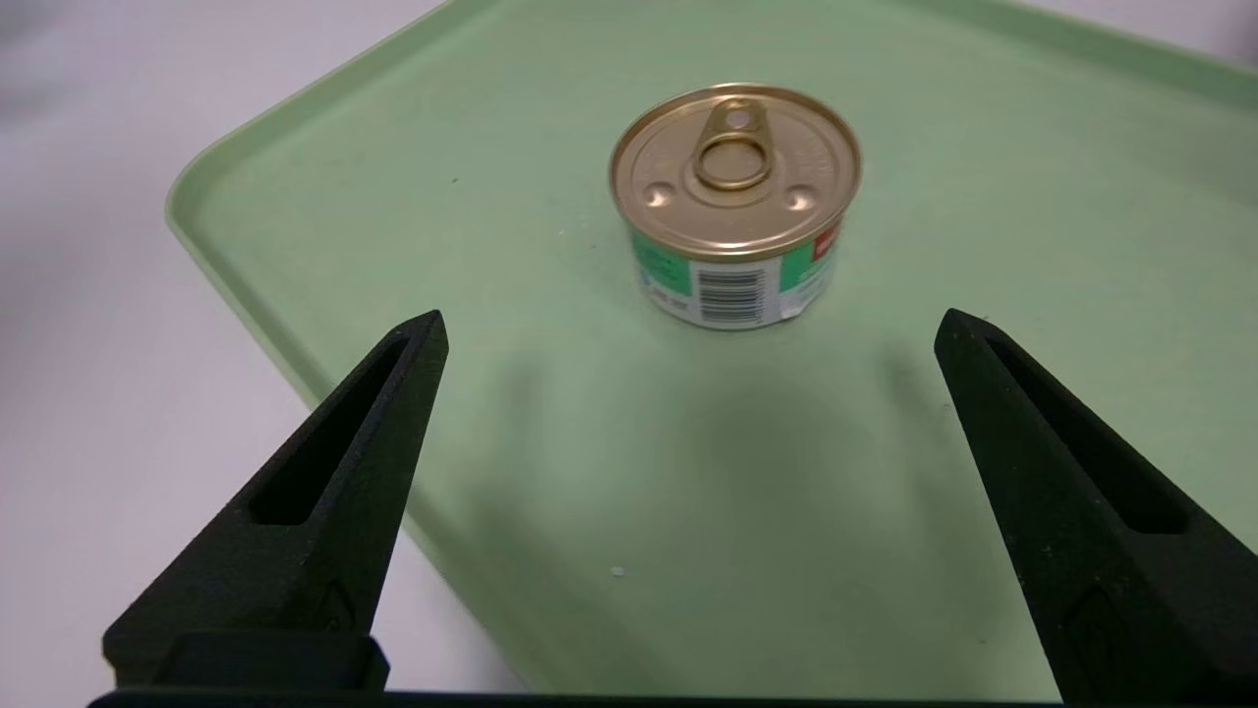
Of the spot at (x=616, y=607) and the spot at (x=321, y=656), the spot at (x=616, y=607) is lower.
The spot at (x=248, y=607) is 9cm above the work surface.
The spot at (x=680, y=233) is 4cm above the work surface.
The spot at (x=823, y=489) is 0cm above the work surface.
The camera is 15cm above the work surface.
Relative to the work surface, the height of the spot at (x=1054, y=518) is 7cm.
